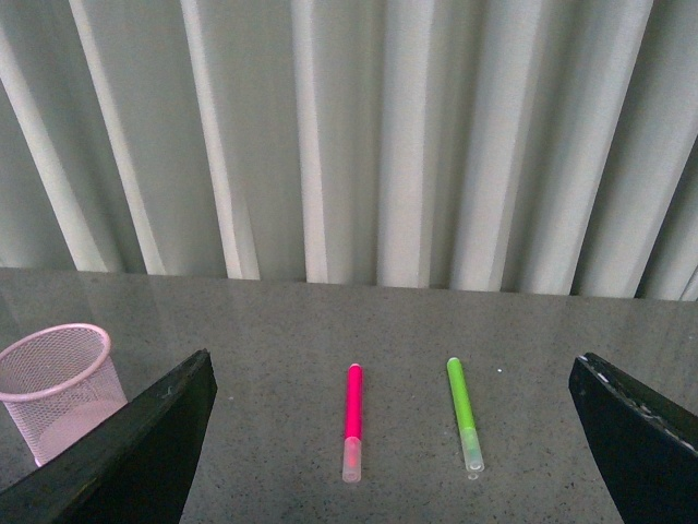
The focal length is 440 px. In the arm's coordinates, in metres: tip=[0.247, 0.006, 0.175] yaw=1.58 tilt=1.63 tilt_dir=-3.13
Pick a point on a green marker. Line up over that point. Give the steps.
Green marker: pixel (461, 403)
Where the gripper would land: below the image
Offset right in the image ≈ 0.096 m
Offset up in the image ≈ 0.245 m
Image right, in the arm's axes = (cos(yaw), sin(yaw)) = (cos(1.58), sin(1.58)) = (-0.009, 1.000)
Image up, in the arm's axes = (-sin(yaw), cos(yaw)) = (-1.000, -0.009)
Move = offset right × image right + offset up × image up = 0.096 × (-0.009, 1.000) + 0.245 × (-1.000, -0.009) = (-0.246, 0.094) m
Target = tip + move = (0.247, 0.006) + (-0.246, 0.094) = (0.001, 0.100) m
Distance to move = √((-0.246)² + 0.094²) = 0.263 m
Already lined up (within 0.02 m)? 0.263 ≥ 0.02, so no
